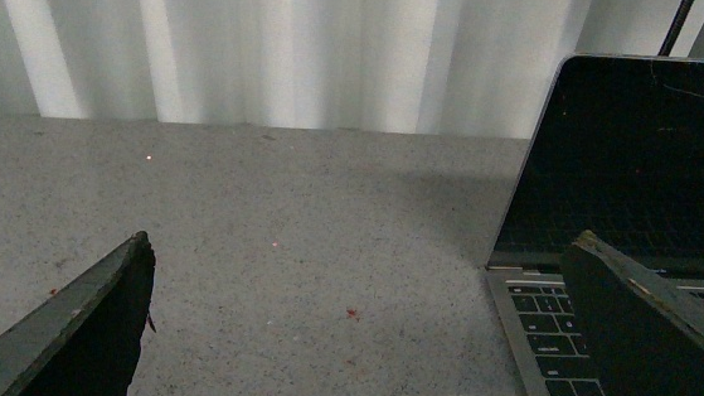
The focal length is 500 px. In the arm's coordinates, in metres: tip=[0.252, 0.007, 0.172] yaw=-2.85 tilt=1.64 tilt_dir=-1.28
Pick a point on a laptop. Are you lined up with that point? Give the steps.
Laptop: at (597, 213)
Spot straight below the gripper: below the image
Offset right in the image ≈ 0.223 m
Offset up in the image ≈ 0.249 m
Image right, in the arm's axes = (cos(yaw), sin(yaw)) = (cos(-2.85), sin(-2.85)) = (-0.958, -0.287)
Image up, in the arm's axes = (-sin(yaw), cos(yaw)) = (0.287, -0.958)
Move = offset right × image right + offset up × image up = 0.223 × (-0.958, -0.287) + 0.249 × (0.287, -0.958) = (-0.142, -0.303) m
New position = tip + move = (0.252, 0.007) + (-0.142, -0.303) = (0.110, -0.296) m
Distance to move = √((-0.142)² + (-0.303)²) = 0.335 m
Lined up (within 0.02 m)? 0.335 ≥ 0.02, so no
